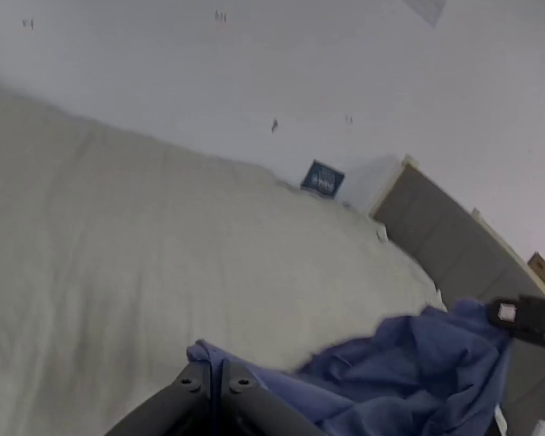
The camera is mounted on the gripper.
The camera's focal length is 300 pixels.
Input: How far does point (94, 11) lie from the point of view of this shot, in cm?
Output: ~72.2 centimeters
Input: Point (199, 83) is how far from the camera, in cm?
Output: ~96.5 centimeters
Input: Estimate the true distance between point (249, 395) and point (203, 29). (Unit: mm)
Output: ~1063 millimeters
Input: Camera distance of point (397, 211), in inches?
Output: ~47.8 inches
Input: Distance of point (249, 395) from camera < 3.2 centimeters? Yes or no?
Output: No
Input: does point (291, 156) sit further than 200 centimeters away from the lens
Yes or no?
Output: No
